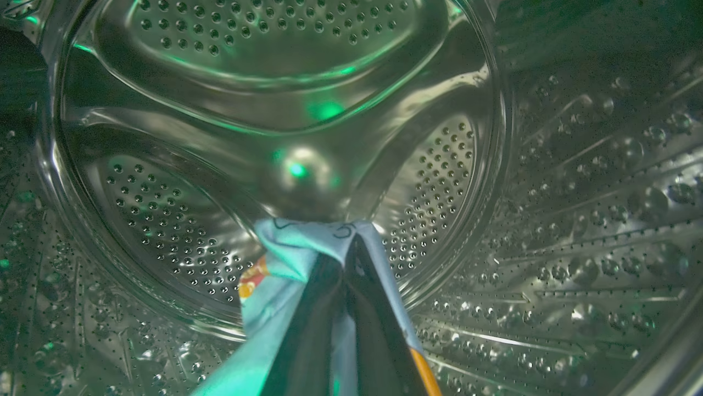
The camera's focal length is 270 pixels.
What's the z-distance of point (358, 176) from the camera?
~30.1 cm.
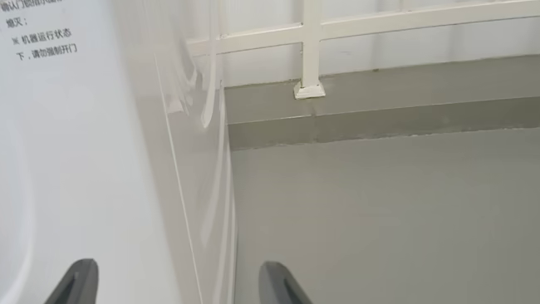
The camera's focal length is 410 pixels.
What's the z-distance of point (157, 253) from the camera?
~22.0 cm.
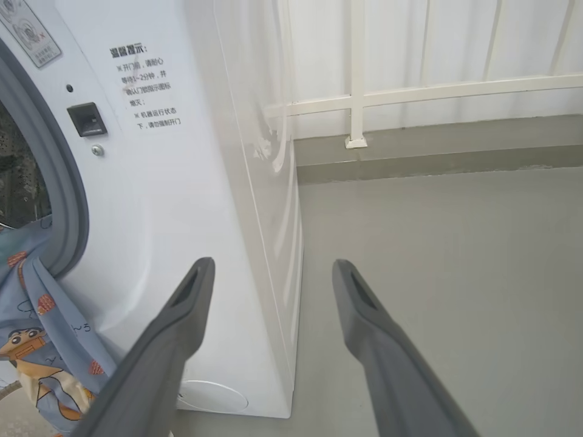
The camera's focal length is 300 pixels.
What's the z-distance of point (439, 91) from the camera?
~89.2 cm.
